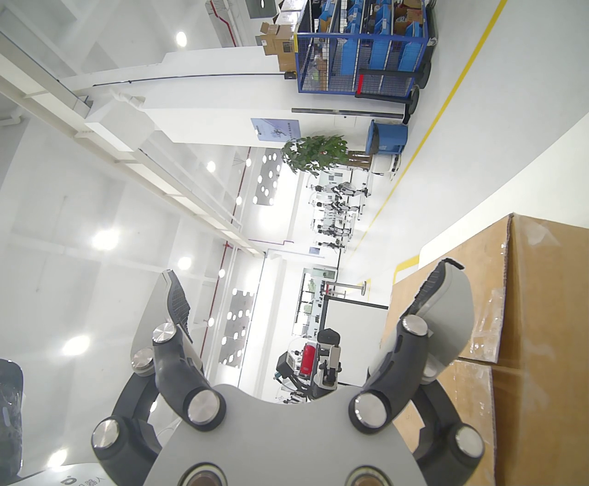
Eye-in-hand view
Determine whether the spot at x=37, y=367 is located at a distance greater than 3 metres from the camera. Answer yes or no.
yes
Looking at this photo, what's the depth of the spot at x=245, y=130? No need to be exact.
4.1 metres
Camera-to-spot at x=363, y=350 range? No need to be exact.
0.9 metres
